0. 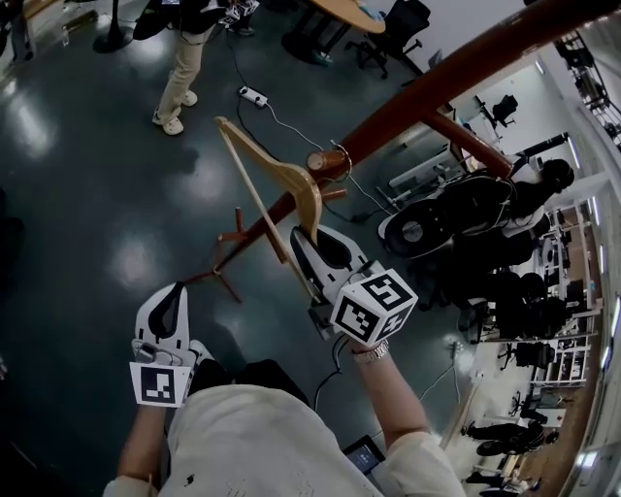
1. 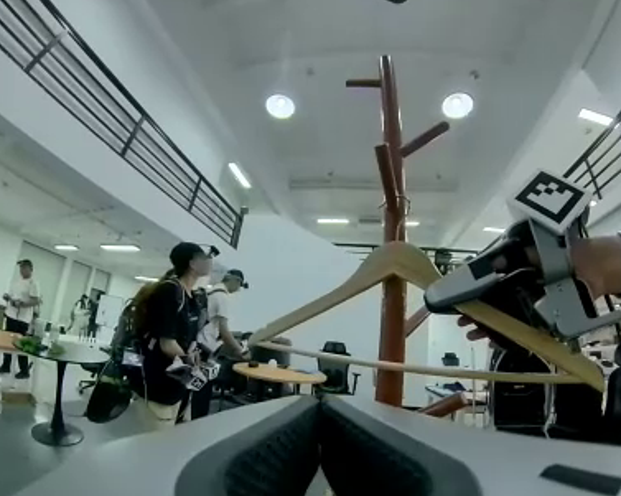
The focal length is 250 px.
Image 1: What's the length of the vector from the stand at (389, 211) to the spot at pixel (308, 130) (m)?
5.59m
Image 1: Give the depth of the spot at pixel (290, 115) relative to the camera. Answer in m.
5.04m
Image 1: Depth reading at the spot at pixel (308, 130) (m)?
5.35m
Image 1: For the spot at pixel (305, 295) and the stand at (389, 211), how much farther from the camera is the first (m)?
4.92m
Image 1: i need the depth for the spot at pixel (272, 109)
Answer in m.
4.87m
